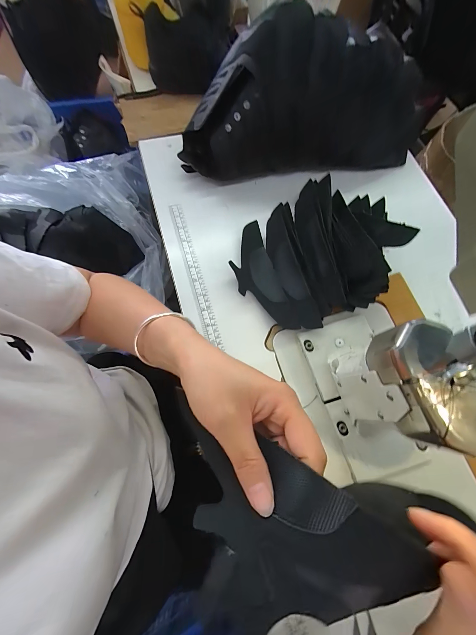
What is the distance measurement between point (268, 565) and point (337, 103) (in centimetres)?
54.3

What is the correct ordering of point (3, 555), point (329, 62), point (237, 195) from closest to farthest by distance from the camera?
point (3, 555) → point (329, 62) → point (237, 195)

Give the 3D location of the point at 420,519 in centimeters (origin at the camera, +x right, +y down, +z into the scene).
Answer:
(10.7, 11.9, 15.3)

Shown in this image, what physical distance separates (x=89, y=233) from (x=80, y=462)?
1.338 ft

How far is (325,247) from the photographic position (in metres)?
0.40

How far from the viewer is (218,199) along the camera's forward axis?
45.3 centimetres

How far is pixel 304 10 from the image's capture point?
0.32 meters

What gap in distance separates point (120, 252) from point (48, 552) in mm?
442

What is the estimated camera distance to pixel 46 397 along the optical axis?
210 mm

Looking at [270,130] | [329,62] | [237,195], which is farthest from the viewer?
[237,195]

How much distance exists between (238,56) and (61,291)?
1.264ft

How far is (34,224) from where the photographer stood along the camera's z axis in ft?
1.71

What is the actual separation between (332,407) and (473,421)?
178mm

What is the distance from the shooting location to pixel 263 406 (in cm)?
17.8

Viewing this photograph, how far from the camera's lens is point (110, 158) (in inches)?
22.65

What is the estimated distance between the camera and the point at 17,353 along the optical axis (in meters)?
0.20

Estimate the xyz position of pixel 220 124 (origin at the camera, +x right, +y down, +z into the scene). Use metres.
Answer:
(-0.026, -0.277, 0.375)

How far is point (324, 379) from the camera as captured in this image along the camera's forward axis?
353 millimetres

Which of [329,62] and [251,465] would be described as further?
[329,62]

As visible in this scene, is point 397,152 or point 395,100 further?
point 397,152

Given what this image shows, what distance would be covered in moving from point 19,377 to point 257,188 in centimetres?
43.9

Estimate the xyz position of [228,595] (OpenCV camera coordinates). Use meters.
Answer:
(-0.005, 0.155, 0.145)
